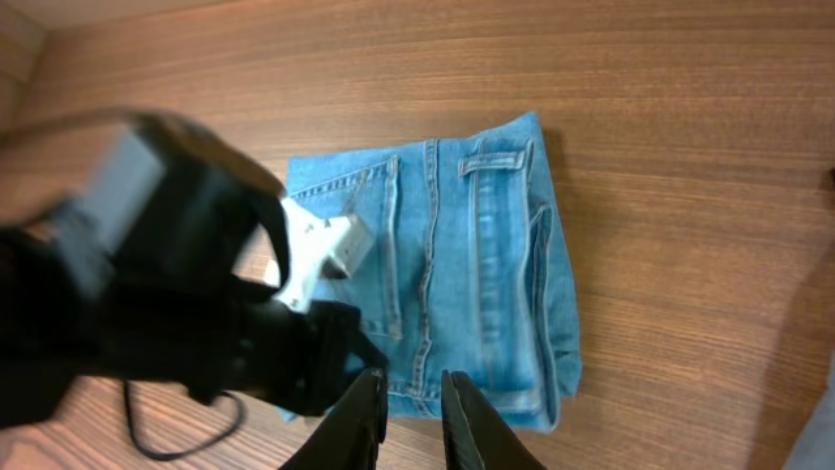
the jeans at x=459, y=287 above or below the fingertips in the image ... above
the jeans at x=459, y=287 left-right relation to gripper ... right
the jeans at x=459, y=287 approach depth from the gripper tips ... 8.4 inches
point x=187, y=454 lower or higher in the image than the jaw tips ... lower
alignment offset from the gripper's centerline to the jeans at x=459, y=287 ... right by 1.4 inches / down by 4.2 inches
